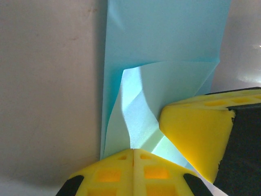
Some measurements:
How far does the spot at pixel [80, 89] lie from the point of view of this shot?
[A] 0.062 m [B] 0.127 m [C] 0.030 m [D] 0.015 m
A
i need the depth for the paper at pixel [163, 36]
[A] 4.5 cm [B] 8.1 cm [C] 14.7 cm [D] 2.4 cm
B
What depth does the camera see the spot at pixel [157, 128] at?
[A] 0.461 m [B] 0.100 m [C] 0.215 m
B
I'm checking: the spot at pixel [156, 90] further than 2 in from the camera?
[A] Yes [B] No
A
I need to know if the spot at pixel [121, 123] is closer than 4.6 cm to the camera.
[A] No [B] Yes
A
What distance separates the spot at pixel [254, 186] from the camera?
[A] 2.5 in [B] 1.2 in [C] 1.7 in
A
